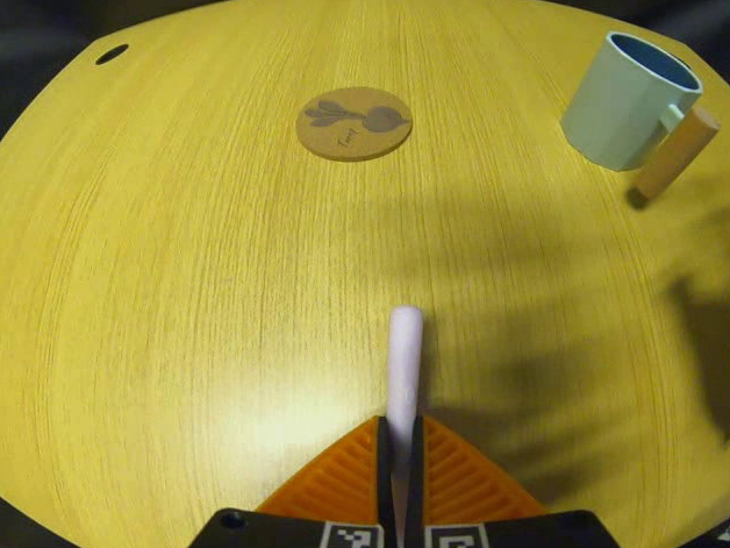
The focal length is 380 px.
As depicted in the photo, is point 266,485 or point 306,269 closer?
point 266,485

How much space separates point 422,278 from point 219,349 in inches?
4.72

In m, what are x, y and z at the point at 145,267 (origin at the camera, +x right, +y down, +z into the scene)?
(-0.141, -0.005, 0.209)

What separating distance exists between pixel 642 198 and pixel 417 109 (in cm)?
19.3

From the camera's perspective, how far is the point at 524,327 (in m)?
0.19

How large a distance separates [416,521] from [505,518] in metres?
0.02

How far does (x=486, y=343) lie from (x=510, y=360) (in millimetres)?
17

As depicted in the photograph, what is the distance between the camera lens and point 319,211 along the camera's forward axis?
0.22 metres

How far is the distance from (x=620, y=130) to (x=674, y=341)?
0.17m

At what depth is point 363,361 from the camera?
0.18 m

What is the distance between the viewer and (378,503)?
87 millimetres

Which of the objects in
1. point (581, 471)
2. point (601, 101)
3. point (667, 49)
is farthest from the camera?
point (667, 49)

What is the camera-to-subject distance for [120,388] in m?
0.18

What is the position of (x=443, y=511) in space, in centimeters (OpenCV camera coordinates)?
(1.9, 7.5, 8.2)

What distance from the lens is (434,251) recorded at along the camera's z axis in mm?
208

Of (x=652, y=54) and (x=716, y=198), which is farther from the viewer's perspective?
(x=716, y=198)

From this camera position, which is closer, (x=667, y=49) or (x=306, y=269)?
(x=306, y=269)

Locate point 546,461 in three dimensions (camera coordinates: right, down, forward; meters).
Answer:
(0.092, 0.113, 0.155)

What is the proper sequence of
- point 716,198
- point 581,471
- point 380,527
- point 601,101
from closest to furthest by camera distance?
1. point 380,527
2. point 581,471
3. point 601,101
4. point 716,198

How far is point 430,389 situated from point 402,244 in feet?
0.30

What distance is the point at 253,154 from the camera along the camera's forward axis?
9.60 inches

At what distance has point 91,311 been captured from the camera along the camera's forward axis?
19.7 centimetres

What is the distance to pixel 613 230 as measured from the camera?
21.1cm
